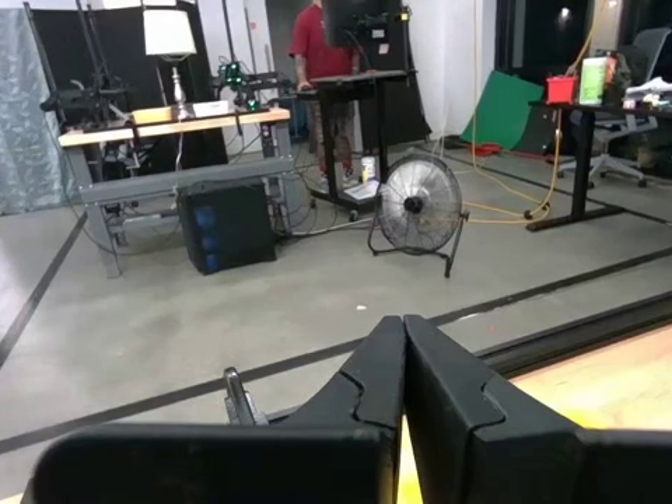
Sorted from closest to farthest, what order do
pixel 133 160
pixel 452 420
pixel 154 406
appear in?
pixel 452 420, pixel 154 406, pixel 133 160

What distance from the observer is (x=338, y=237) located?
2.94 meters

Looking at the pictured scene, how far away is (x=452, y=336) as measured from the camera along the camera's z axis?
5.836ft

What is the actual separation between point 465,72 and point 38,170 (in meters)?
4.00

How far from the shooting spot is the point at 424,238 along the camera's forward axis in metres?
2.33

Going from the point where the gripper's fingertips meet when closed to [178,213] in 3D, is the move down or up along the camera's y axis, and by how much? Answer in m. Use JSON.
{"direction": "up", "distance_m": 0.230}

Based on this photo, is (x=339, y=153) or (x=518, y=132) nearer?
(x=339, y=153)

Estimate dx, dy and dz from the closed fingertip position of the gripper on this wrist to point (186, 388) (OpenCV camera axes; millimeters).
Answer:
(-561, 481, 1570)

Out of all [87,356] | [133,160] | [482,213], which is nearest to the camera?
[87,356]

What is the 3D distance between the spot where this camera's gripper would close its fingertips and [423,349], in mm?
25

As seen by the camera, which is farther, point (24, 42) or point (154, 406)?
point (24, 42)

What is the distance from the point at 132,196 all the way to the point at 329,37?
1.59 m

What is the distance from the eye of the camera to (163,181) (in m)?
2.47

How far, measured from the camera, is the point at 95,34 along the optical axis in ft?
9.96

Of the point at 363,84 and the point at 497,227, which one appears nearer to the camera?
the point at 497,227

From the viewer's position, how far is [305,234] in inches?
118.30

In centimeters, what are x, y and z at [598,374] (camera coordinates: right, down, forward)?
(20.2, 9.4, 33.6)

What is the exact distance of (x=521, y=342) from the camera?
0.36 m

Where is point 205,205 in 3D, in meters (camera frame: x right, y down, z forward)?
(-0.688, -0.247, 2.426)

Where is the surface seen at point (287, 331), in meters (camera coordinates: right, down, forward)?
(-0.206, 0.342, 1.969)

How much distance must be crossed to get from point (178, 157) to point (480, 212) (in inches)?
77.52

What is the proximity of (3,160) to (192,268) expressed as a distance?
89.70 inches

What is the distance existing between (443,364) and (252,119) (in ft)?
8.31

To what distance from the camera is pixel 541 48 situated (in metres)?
3.99

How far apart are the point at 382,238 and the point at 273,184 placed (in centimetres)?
77.3

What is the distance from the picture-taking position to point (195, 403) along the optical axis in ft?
5.25

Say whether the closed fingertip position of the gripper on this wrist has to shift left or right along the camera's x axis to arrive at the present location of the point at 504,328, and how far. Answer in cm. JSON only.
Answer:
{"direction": "right", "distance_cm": 66.9}
